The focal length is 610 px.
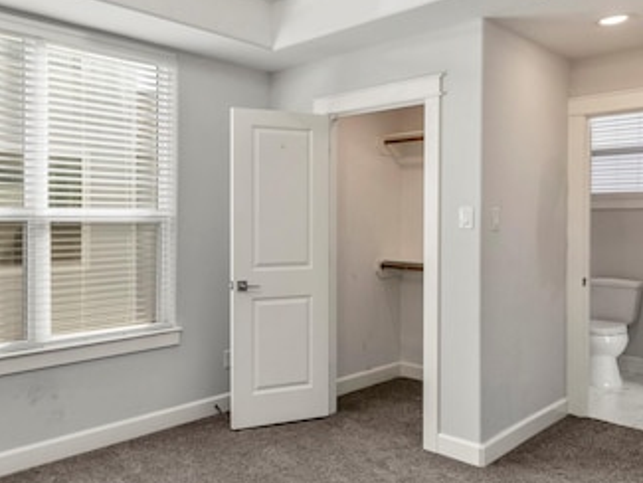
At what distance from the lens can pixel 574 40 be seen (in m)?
3.92

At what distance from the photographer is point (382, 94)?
149 inches

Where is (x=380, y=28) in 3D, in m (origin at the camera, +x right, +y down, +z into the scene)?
(0.31, -1.19, 3.47)

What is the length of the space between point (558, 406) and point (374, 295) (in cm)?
140

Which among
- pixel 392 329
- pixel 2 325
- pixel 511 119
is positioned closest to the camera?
pixel 2 325

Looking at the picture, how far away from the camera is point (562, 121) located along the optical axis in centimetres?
429

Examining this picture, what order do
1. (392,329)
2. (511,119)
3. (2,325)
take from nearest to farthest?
(2,325)
(511,119)
(392,329)

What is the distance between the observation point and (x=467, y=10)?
3246 millimetres

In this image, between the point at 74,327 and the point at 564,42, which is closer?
the point at 74,327

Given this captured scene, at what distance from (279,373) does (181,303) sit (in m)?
0.76

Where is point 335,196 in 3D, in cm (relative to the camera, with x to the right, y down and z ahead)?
(7, -31, 420)

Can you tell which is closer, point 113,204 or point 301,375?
point 113,204

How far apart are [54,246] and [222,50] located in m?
1.60

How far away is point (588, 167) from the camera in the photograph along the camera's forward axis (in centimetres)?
439

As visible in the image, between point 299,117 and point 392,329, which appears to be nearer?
point 299,117

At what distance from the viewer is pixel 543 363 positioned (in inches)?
164

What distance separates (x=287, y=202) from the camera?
3934 mm

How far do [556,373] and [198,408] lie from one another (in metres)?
2.32

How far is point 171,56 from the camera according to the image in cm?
365

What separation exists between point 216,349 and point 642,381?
350 centimetres

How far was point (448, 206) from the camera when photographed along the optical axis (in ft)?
11.7

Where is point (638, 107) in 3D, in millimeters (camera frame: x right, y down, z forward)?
(1856, -820, 4091)

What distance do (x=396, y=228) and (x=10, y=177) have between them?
3.12 m
